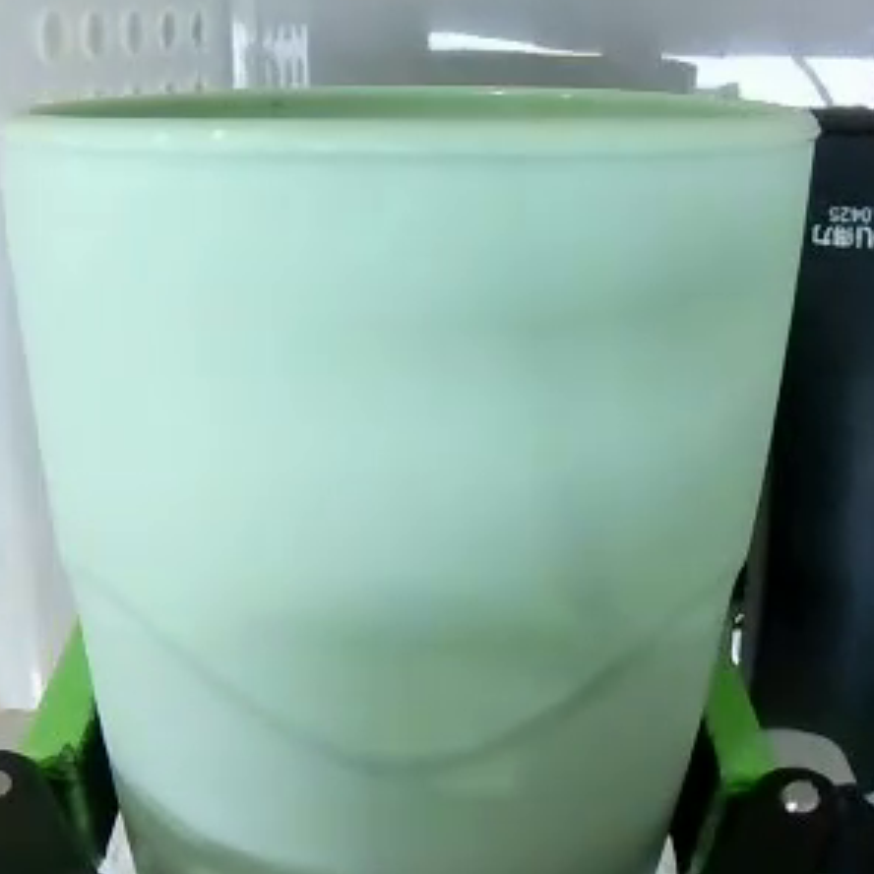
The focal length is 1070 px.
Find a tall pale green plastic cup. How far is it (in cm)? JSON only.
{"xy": [405, 370], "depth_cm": 7.1}
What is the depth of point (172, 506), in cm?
8.0
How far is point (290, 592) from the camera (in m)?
0.079
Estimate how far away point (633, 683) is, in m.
0.085
